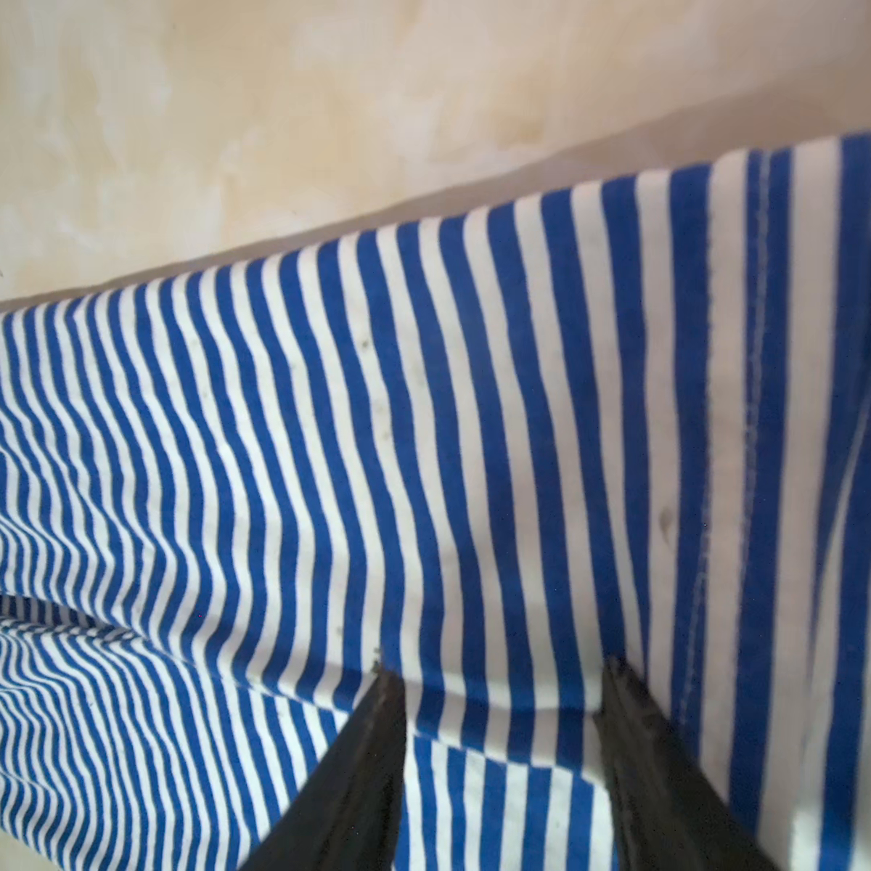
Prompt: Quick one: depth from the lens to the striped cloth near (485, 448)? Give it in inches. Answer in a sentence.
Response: The estimated depth of the striped cloth from the camera is 3.8 in.

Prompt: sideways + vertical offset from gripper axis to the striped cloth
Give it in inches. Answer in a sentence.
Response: The horizontal and vertical correction to target the striped cloth is 0.2 in to the left and 1.6 in up.

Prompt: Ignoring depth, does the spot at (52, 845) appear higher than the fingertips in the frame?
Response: No.

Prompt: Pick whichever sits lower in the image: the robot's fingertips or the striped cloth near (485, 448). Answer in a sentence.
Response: The robot's fingertips are lower in the image.

